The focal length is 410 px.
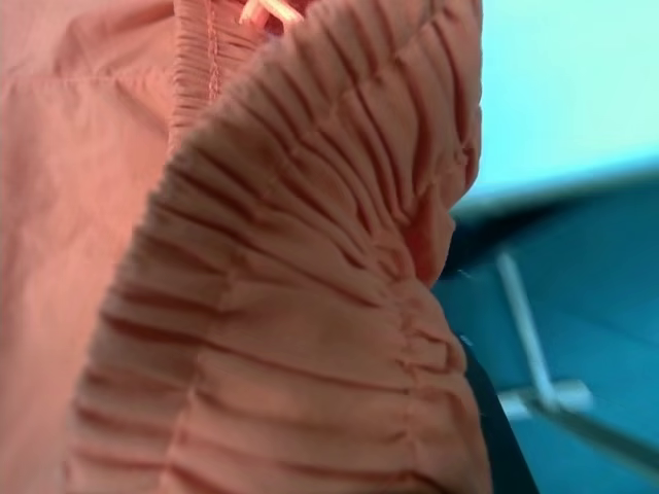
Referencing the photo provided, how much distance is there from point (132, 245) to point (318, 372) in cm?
4.0

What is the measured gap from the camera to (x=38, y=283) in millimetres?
141

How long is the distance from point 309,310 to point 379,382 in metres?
0.016

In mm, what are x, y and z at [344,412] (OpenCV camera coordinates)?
(3, 25, 61)

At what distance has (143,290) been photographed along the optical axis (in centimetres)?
6.4

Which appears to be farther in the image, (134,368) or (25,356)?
(25,356)

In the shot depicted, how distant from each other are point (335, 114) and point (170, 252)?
38 mm

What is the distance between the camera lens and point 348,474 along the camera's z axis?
0.199 feet

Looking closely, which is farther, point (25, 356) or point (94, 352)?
point (25, 356)

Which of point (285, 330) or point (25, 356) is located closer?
point (285, 330)

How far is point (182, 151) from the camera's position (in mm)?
71

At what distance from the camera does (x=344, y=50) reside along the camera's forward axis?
7.7 centimetres

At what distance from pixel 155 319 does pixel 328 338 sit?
0.086 ft

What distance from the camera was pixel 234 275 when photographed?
0.210 feet

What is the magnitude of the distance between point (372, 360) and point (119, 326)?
0.133 ft

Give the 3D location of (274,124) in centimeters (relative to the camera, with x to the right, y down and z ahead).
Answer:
(-0.9, -2.2, 7.3)

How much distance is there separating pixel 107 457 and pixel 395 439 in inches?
1.73

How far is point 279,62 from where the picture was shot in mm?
77

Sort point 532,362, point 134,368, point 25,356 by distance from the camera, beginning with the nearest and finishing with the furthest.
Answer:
point 134,368 → point 25,356 → point 532,362

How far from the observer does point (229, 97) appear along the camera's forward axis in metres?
0.076

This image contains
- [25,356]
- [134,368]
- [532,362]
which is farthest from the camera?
[532,362]

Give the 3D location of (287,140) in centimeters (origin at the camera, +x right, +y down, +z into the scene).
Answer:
(-0.7, -1.9, 7.3)

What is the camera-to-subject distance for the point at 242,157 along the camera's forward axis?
6.8 cm
